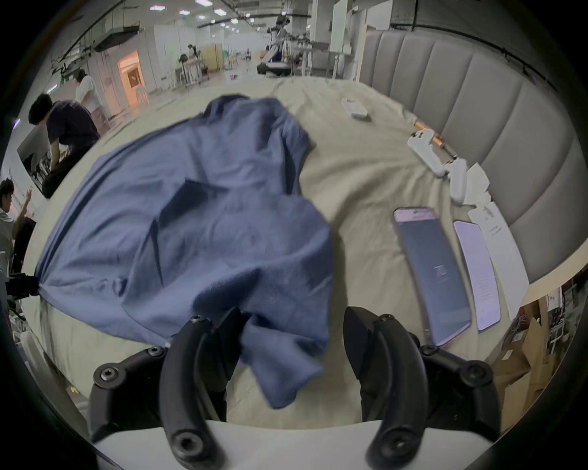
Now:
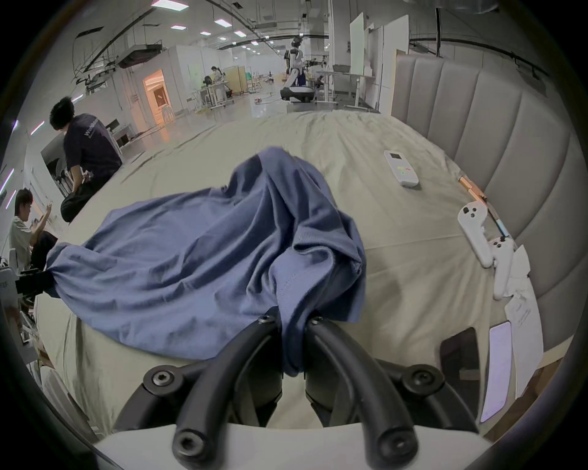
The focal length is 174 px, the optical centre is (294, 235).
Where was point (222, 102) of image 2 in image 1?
[197, 79]
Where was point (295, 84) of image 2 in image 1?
[272, 60]
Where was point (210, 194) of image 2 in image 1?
[189, 121]
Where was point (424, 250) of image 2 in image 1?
[368, 151]
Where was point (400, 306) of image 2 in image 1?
[344, 179]
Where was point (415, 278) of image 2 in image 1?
[358, 164]
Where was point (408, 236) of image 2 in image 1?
[353, 142]
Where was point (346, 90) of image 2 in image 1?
[324, 67]
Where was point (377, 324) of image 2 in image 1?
[321, 187]
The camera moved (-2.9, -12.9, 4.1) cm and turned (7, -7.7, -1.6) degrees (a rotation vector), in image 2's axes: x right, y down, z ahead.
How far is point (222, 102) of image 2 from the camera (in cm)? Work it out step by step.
Same point in image 1: (197, 79)
Lens distortion: too large to triangulate
Depth by eye ~ 415.0 cm
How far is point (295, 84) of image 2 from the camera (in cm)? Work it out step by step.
Same point in image 1: (272, 60)
Lens distortion: too large to triangulate
Depth by eye ~ 280.4 cm
